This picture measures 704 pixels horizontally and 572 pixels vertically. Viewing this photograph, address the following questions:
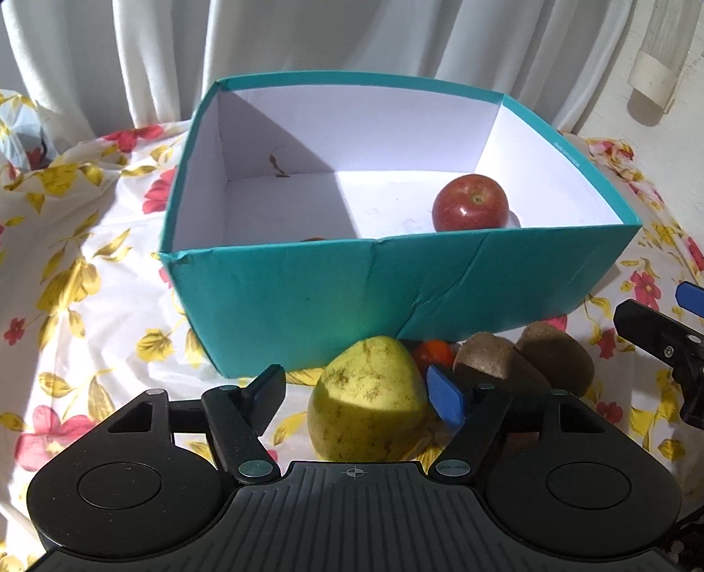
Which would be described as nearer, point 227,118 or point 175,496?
point 175,496

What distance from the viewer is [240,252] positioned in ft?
0.354

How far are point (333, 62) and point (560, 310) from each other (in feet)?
1.353

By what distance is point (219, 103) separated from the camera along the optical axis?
237mm

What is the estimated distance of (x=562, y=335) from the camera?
0.638 ft

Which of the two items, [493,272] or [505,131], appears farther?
[505,131]

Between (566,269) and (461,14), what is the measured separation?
428mm

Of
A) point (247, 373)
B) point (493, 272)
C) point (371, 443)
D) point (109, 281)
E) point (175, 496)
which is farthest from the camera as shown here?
point (109, 281)

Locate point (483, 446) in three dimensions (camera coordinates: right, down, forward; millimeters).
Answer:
(30, 36, 65)

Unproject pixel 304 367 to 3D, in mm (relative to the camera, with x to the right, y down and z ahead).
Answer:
(-28, 48, 193)

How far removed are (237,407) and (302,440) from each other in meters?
0.091

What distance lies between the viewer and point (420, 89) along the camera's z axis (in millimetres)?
270

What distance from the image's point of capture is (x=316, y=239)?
265 mm

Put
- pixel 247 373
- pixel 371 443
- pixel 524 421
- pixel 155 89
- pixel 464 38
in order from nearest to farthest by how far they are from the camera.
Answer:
1. pixel 524 421
2. pixel 371 443
3. pixel 247 373
4. pixel 155 89
5. pixel 464 38

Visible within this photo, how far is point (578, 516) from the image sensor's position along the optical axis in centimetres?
3.9

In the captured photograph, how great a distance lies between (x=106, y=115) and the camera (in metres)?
0.321

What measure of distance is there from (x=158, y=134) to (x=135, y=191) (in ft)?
0.381

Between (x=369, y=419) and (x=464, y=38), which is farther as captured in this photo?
(x=464, y=38)

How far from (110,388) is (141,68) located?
354mm

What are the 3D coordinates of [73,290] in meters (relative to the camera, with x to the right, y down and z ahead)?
(-0.231, 0.003, 0.206)

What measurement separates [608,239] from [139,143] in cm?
48.7

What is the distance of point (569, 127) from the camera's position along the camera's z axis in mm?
554

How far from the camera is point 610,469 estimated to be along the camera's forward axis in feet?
0.156
